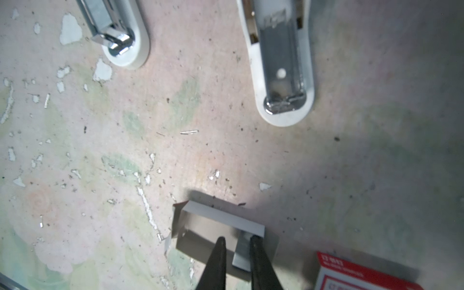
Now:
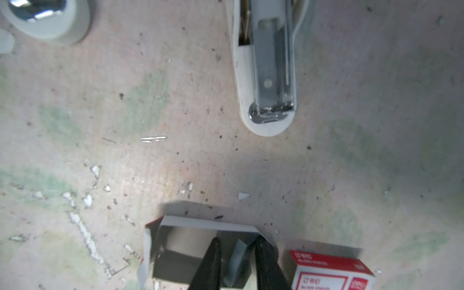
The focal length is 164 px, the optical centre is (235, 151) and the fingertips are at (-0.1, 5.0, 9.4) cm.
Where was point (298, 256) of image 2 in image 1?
[325, 259]
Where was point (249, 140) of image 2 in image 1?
[269, 132]
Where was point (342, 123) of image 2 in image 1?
[382, 109]
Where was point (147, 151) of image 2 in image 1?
[184, 142]
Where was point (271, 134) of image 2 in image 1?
[288, 124]
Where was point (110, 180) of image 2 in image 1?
[161, 165]
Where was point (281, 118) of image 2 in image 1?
[297, 107]
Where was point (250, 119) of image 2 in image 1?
[265, 111]
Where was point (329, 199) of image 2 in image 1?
[368, 200]
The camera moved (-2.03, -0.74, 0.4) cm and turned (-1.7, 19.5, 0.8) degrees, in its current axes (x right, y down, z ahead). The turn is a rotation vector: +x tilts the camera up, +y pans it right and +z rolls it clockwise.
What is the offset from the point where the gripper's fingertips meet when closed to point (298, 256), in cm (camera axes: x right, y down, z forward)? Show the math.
In image 1: (325, 259)
Lens distortion: small
Corrected for the turn = (325, 259) rotated by (1.7, -19.5, -0.8) degrees = (262, 240)
Shift in x = 262 − 298 = -36 px
Pixels from centre = 262 − 235 = 27 px
Depth = (focal length × move right − pixels from centre × move ahead) / shift = (164 × (-2.03) − 27 × 0.4) / (-36) = (-332.92 − 10.8) / (-36) = -343.72 / (-36) = 9.5 cm
Right of the camera ≈ 3.7 cm
Down from the camera ≈ 5.7 cm
From the fingertips = (right, down, depth) − fingertips = (3.7, 5.7, 9.5) − (-0.1, 5.0, 9.4) = (3.8, 0.7, 0.1) cm
Between the fingers? maybe
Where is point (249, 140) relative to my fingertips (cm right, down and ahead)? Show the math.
In image 1: (269, 132)
Lens distortion: small
Corrected for the turn = (269, 132) rotated by (1.7, -19.5, -0.8) degrees = (212, 127)
Shift in x = 212 − 249 = -37 px
Pixels from centre = 212 − 235 = -23 px
Depth = (focal length × move right − pixels from centre × move ahead) / shift = (164 × (-2.03) − (-23) × 0.4) / (-37) = (-332.92 − (-9.2)) / (-37) = -323.72 / (-37) = 8.7 cm
Right of the camera = (x − centre x) × depth / focal length = (249 − 235) × 8.7 / 164 = 0.7 cm
Down from the camera = (y − centre y) × depth / focal length = (140 − 151) × 8.7 / 164 = -0.6 cm
From the fingertips = (right, down, depth) − fingertips = (0.7, -0.6, 8.7) − (-0.1, 5.0, 9.4) = (0.8, -5.6, -0.7) cm
Between the fingers? no
